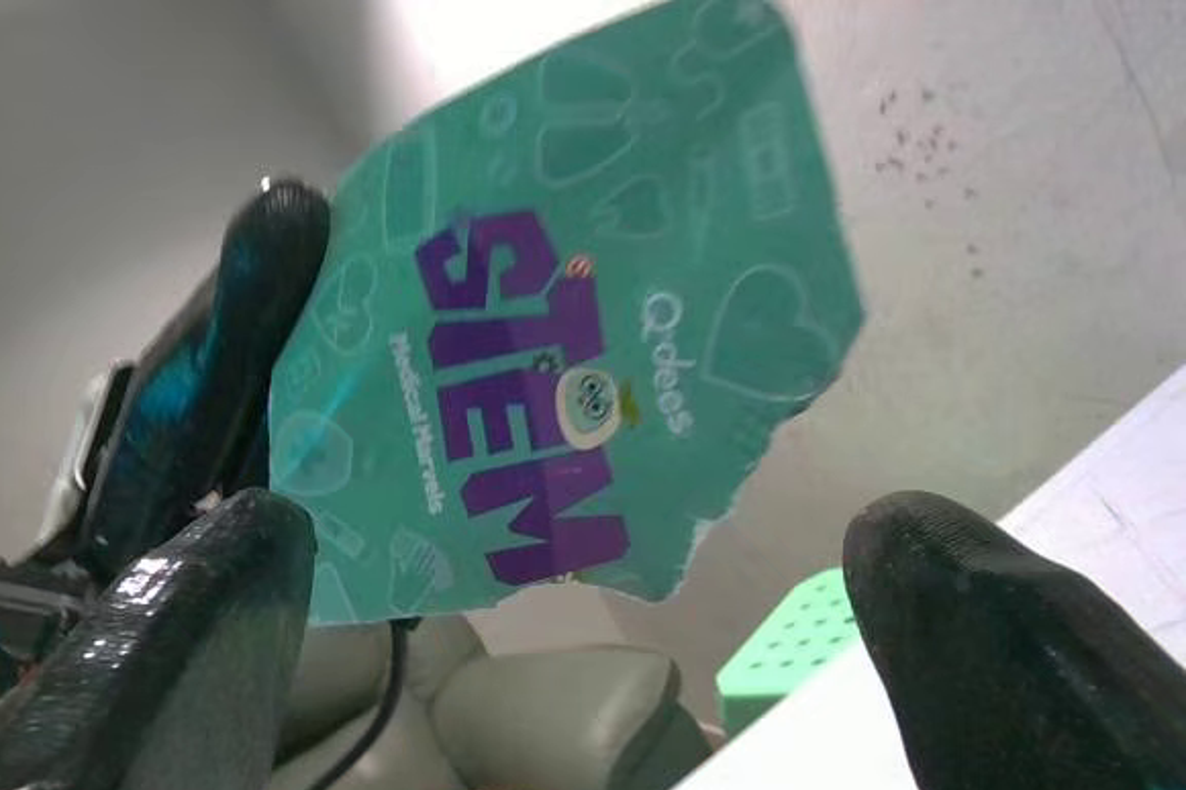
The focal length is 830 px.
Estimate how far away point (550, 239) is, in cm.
11.0
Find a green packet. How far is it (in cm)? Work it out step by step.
Location: (584, 286)
Endpoints: (488, 82), (614, 587)
Apparent size = √((614 − 488)² + (587 − 82)²) = 520 px
Actual size ≈ 7.2 cm
Distance from the camera = focal length × actual size ÷ apparent size = 830 × 7.2 ÷ 520 = 11.5 cm
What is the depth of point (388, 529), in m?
0.12
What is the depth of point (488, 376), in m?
0.11
